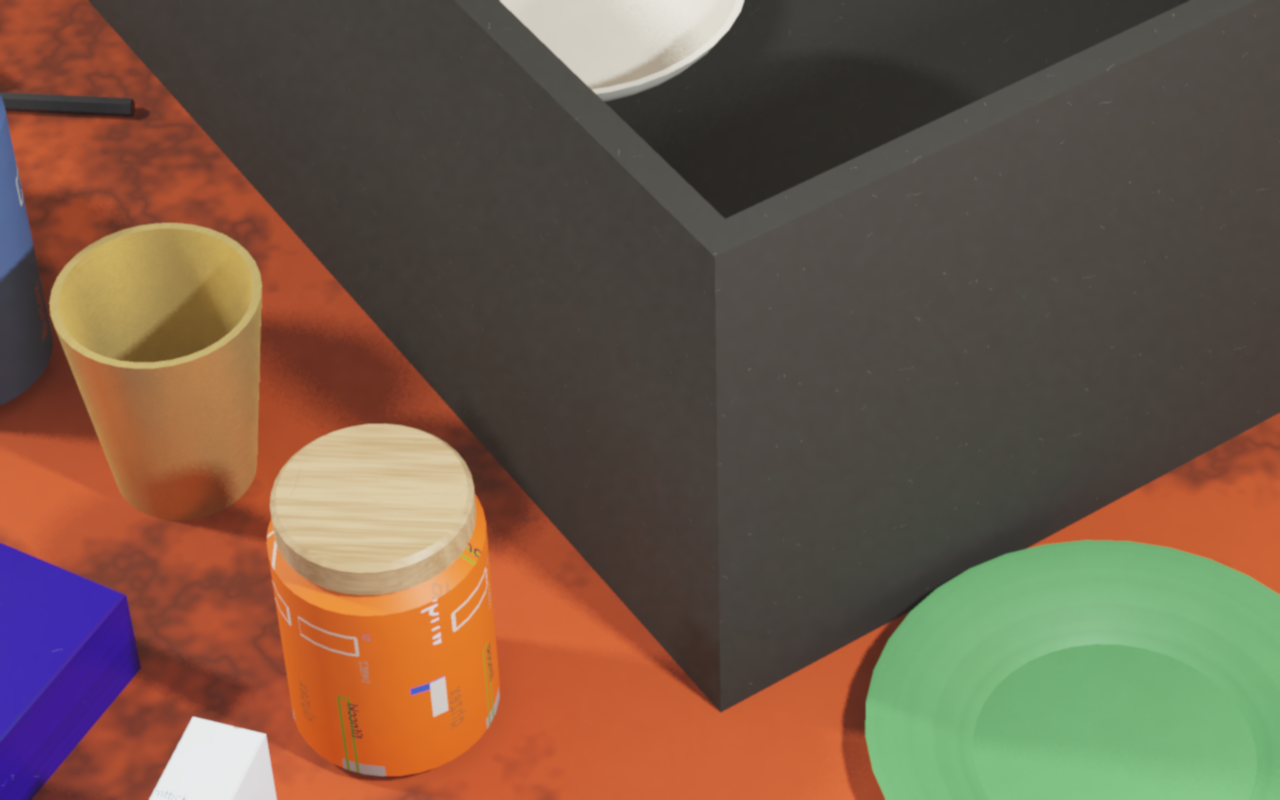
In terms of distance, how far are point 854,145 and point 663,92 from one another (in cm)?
8.7

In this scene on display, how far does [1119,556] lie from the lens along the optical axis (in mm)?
1215

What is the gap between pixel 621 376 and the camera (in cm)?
113.8

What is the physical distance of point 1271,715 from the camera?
1173mm

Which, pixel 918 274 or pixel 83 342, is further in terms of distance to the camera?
pixel 83 342

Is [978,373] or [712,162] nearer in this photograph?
[978,373]

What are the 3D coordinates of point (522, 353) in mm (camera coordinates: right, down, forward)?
(-42, -17, 1209)

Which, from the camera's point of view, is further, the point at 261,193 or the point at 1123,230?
the point at 261,193

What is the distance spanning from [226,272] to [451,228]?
3.53 inches

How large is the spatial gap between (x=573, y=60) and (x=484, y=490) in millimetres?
185

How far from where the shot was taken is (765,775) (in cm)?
117.0

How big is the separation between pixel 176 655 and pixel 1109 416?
1.145 feet

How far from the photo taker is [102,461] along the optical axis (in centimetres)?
128.5

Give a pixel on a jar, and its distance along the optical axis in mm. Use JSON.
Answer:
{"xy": [384, 599], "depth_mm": 1106}

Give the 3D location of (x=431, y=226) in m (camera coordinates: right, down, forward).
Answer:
(-0.077, -0.064, 1.234)

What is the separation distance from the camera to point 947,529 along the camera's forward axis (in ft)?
3.94

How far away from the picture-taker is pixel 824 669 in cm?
120.3

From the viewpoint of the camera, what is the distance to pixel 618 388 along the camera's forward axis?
1.15m
